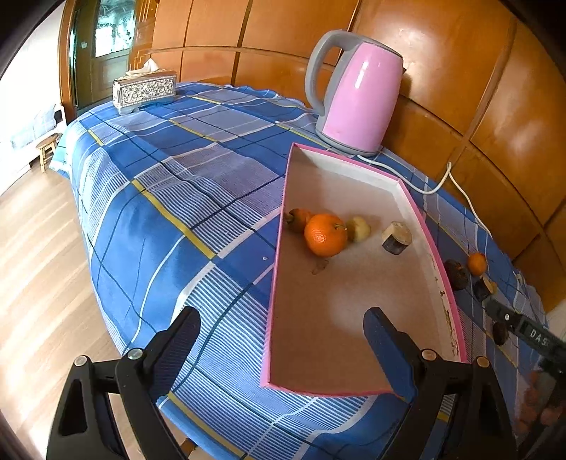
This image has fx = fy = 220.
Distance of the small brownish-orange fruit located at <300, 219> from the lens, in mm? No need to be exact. ~201 millimeters
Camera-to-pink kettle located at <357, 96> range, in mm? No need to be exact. ~298 millimeters
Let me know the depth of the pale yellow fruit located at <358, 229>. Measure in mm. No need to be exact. ~202 millimeters
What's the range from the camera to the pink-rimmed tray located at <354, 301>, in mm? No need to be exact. ~176 millimeters
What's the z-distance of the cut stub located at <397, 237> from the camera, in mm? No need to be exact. ~211 millimeters
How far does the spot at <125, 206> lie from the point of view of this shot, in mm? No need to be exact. ~195 millimeters
